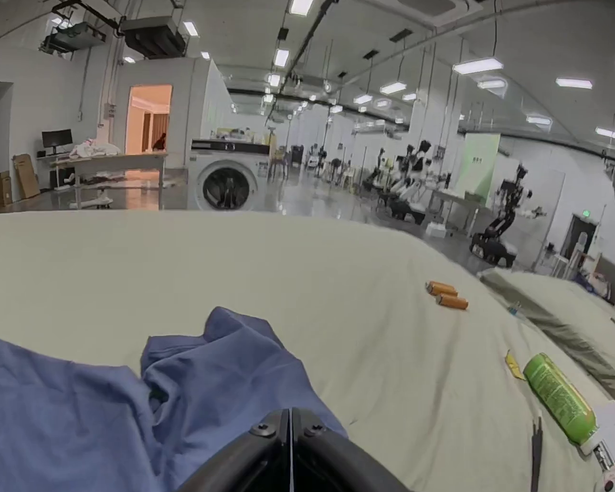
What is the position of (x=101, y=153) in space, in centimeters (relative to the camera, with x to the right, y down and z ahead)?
(-159.6, -81.8, 169.2)

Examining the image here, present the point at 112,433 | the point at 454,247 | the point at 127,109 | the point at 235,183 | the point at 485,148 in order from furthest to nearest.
the point at 127,109, the point at 485,148, the point at 454,247, the point at 235,183, the point at 112,433

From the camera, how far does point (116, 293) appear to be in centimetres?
35.4

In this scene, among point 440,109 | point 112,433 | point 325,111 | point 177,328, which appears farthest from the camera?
point 325,111

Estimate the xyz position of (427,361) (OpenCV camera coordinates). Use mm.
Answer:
(166, 151, 323)

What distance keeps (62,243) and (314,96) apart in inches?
334.61

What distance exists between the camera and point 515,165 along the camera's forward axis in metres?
3.91

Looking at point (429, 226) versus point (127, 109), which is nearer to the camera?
point (429, 226)

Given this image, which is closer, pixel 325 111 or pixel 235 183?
pixel 235 183

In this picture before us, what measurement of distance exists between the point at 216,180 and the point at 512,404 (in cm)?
211.7

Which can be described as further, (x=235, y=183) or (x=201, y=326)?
(x=235, y=183)

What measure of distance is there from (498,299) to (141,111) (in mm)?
8123

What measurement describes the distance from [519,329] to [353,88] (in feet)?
28.50

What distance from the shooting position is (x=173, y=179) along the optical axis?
536.6 cm

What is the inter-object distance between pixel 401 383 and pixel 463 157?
238.84 inches

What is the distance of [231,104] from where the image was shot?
24.323 feet

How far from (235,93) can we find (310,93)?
2204 millimetres

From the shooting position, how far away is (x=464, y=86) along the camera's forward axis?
5925 millimetres

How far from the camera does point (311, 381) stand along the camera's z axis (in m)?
0.27

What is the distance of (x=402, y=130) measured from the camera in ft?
24.73

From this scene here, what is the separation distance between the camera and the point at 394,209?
4.73 meters

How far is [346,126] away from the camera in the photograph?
7497 millimetres

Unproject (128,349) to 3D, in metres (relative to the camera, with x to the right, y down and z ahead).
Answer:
(-0.210, 0.113, 0.254)
